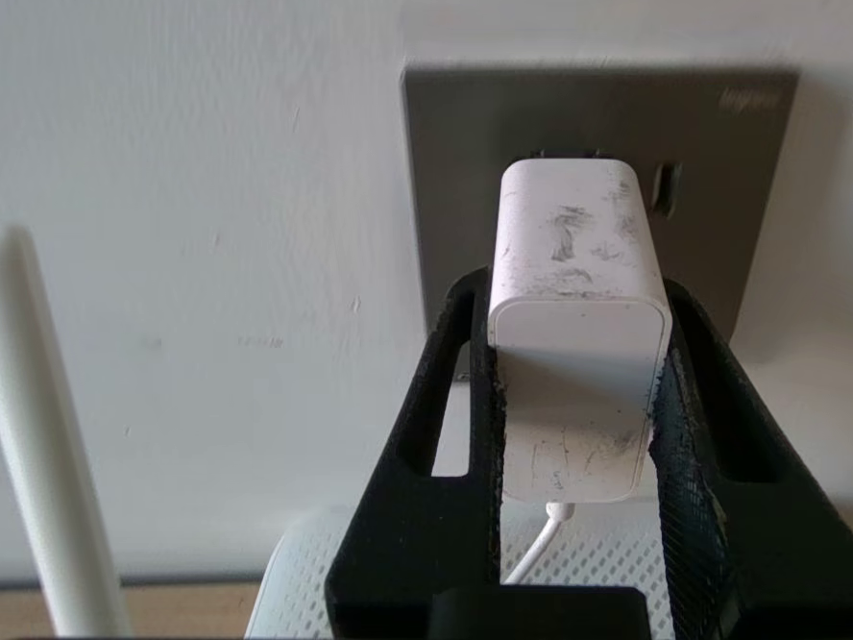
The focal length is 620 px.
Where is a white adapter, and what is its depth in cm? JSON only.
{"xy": [578, 348], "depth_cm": 10.3}
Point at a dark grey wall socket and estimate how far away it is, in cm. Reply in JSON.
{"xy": [744, 195], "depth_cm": 15.8}
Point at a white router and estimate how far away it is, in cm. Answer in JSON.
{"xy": [303, 578], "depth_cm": 21.6}
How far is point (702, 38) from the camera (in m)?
0.149
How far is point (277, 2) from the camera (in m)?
0.143
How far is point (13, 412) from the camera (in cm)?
12.9
